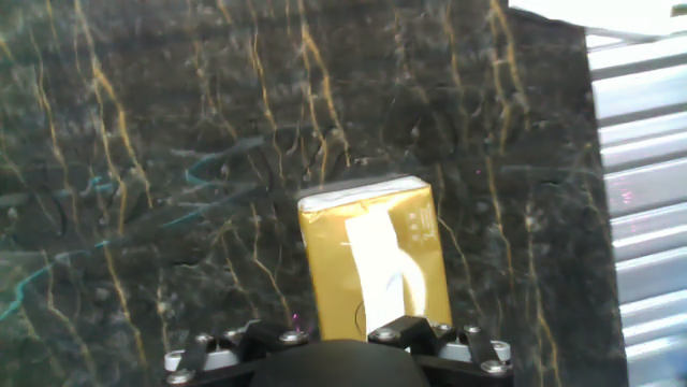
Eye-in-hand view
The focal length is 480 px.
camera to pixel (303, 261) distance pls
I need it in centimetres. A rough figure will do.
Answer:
38 cm.
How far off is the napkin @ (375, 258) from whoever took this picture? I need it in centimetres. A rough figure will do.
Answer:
28 cm.
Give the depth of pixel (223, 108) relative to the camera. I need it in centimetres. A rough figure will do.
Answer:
35 cm.
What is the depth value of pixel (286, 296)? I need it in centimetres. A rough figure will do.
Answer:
38 cm.
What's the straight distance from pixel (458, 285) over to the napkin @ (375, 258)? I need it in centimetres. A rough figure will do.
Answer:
14 cm.
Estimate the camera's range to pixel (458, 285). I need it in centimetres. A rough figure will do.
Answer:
40 cm.
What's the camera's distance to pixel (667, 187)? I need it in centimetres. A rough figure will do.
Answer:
42 cm.
